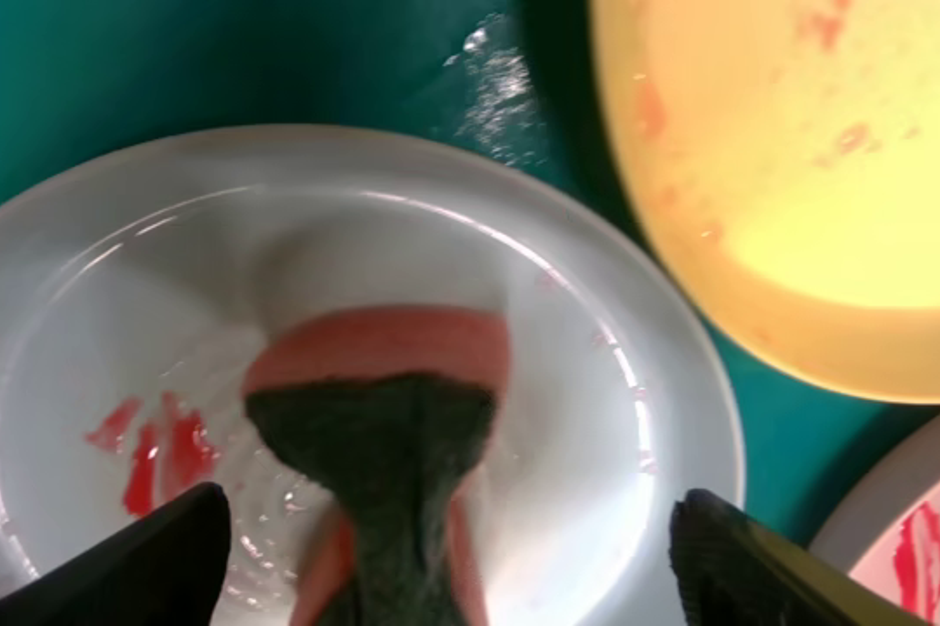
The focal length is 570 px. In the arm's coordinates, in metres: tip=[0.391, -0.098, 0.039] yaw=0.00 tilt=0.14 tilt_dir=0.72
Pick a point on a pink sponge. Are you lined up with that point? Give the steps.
Pink sponge: pixel (390, 433)
Where the gripper would land: (441, 476)
Offset right in the picture ≈ -0.009 m
Offset up in the picture ≈ 0.010 m
Picture right, in the arm's axes = (cos(yaw), sin(yaw)) = (cos(0.00), sin(0.00)) = (1.000, 0.000)
Picture up, in the arm's axes = (-sin(yaw), cos(yaw)) = (0.000, 1.000)
Move = offset right × picture right + offset up × picture up = -0.009 × (1.000, 0.000) + 0.010 × (0.000, 1.000) = (-0.009, 0.010) m
Goal = tip + move = (0.391, -0.098) + (-0.009, 0.010) = (0.382, -0.088) m
Length of the move = √((-0.009)² + 0.010²) = 0.013 m
Lined up (within 0.02 m)? 0.013 < 0.02, so yes
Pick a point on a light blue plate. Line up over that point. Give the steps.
Light blue plate: pixel (625, 433)
Where the gripper would land: (441, 476)
Offset right in the picture ≈ 0.050 m
Offset up in the picture ≈ -0.013 m, ignoring height (the point only appears above the landing spot because of the viewpoint)
Picture right, in the arm's axes = (cos(yaw), sin(yaw)) = (cos(0.00), sin(0.00)) = (1.000, 0.000)
Picture up, in the arm's axes = (-sin(yaw), cos(yaw)) = (0.000, 1.000)
Move = offset right × picture right + offset up × picture up = 0.050 × (1.000, 0.000) + (-0.013) × (0.000, 1.000) = (0.050, -0.013) m
Goal = tip + move = (0.391, -0.098) + (0.050, -0.013) = (0.441, -0.111) m
Length of the move = √(0.050² + (-0.013)²) = 0.052 m
Lined up already (within 0.02 m)? 0.052 ≥ 0.02, so no
